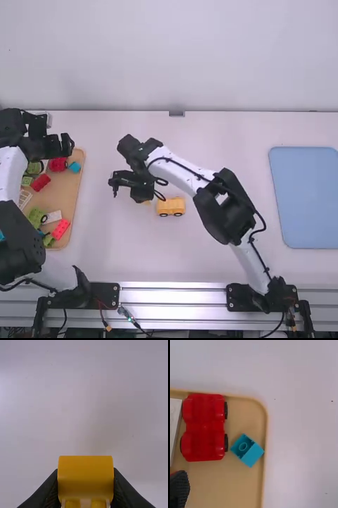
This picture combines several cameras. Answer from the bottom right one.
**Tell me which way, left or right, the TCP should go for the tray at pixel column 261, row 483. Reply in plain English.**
To grasp the tray at pixel column 261, row 483, the jaws have to slide left.

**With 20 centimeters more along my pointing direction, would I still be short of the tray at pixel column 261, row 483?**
no

